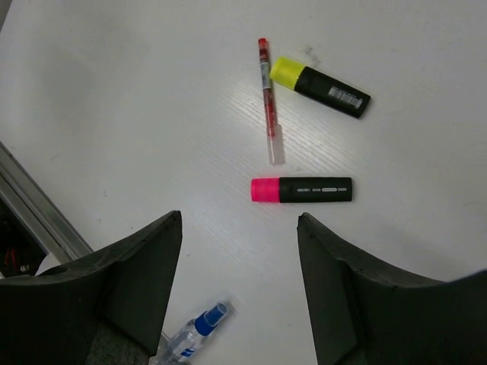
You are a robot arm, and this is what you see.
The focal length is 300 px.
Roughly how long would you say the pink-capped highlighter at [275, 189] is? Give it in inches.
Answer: Best guess, 4.1 in.
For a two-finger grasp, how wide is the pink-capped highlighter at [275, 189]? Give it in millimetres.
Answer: I'd put it at 26 mm.
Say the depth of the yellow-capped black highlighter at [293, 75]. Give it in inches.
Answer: Somewhere near 12.1 in.
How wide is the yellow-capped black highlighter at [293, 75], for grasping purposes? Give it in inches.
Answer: The yellow-capped black highlighter at [293, 75]: about 1.0 in.
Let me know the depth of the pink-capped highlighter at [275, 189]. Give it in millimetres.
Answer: Looks like 314 mm.
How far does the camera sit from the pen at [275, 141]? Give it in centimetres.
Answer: It's 33.0 cm away.
